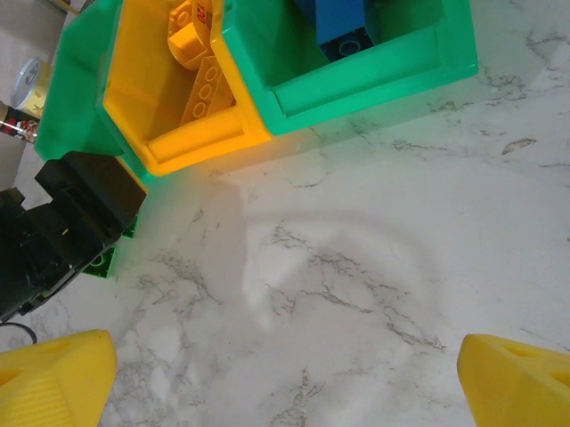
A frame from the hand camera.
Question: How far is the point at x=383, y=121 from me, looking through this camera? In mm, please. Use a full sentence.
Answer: From where the picture was taken, the point at x=383, y=121 is about 217 mm away.

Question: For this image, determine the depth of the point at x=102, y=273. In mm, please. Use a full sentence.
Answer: By my estimate, the point at x=102, y=273 is 334 mm from the camera.

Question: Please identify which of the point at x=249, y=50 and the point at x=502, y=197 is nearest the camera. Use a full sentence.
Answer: Comparing the point at x=249, y=50 and the point at x=502, y=197, the smaller distance from the camera belongs to the point at x=502, y=197.

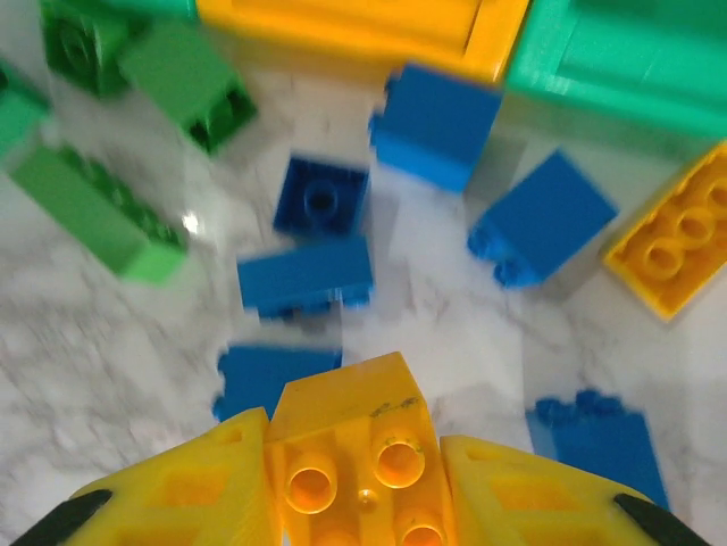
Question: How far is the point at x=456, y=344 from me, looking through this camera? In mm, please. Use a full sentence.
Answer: From where the picture was taken, the point at x=456, y=344 is about 185 mm away.

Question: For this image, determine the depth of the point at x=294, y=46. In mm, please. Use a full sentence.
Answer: By my estimate, the point at x=294, y=46 is 201 mm from the camera.

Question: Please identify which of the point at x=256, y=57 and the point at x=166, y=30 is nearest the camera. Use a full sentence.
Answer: Comparing the point at x=256, y=57 and the point at x=166, y=30, the smaller distance from the camera belongs to the point at x=166, y=30.

